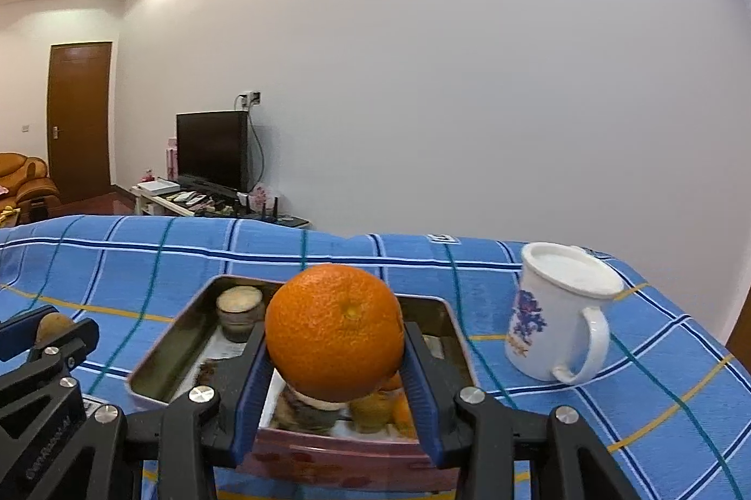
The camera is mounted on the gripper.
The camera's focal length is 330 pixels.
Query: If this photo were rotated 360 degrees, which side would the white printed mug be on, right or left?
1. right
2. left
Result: 1
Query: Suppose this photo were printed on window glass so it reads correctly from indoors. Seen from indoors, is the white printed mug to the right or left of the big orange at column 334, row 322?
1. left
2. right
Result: 2
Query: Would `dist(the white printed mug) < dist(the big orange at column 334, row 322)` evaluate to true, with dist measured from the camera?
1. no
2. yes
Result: 1
